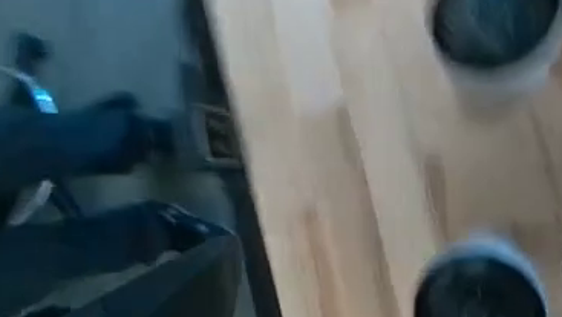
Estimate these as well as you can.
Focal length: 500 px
Query: Tell me how far it is between pixel (213, 199) and pixel (464, 150). [millimeters]
Result: 204 mm
Query: Hey, which is nearer the camera, pixel (539, 307) or pixel (450, 149)?
Result: Pixel (539, 307)
Query: What's the 3D distance pixel (541, 149) to pixel (545, 57) in millimeters?
Result: 149 mm
Query: Could you estimate how far pixel (213, 199) is from the camera in millimeters?
Result: 419 mm
Query: Under 210 mm from the camera, pixel (225, 104)?
Result: No
Query: How much further away from here is pixel (464, 150) than pixel (545, 57) in millimeters?
Result: 149 mm
